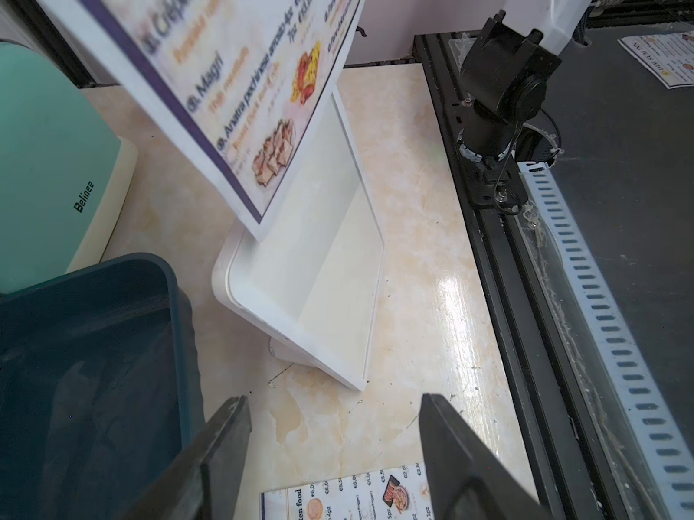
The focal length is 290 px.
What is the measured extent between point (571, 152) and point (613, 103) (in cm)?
14.1

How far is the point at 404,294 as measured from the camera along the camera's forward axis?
0.345 m

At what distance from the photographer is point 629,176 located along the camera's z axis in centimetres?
40.9

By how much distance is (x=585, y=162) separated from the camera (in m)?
0.423

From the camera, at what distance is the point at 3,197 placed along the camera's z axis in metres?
0.262

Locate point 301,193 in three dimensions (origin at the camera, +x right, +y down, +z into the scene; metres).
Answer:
(-0.028, -0.038, 0.176)

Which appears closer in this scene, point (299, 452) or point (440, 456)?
point (440, 456)

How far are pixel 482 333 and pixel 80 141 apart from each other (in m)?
0.532

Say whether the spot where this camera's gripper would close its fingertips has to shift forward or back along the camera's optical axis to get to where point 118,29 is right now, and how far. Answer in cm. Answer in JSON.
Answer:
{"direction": "back", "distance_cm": 4.4}

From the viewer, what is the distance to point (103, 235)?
368 mm

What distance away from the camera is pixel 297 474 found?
0.267 meters

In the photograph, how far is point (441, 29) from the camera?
0.595m

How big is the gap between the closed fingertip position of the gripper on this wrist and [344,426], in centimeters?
21.3

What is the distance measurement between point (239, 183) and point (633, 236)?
0.464m

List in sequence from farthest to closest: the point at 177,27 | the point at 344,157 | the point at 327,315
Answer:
1. the point at 344,157
2. the point at 327,315
3. the point at 177,27

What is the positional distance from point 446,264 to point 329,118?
22.9 centimetres

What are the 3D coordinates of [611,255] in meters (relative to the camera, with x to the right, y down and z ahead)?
(0.307, -0.006, 0.357)

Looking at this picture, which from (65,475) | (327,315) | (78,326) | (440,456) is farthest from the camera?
(78,326)

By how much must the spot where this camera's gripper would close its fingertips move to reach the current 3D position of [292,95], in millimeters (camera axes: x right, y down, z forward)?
(-17, -112, 22)

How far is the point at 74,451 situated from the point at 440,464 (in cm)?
36.6

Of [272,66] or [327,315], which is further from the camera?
[327,315]

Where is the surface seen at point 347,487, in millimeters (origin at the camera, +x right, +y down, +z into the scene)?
(-1, 187, 262)

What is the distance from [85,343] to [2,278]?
0.098 metres

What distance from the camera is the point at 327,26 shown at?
135 millimetres

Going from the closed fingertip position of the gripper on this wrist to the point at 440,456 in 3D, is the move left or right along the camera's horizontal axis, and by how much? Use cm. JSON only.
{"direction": "right", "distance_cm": 3.1}

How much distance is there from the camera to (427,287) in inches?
13.72

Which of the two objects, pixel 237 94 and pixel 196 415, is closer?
pixel 237 94
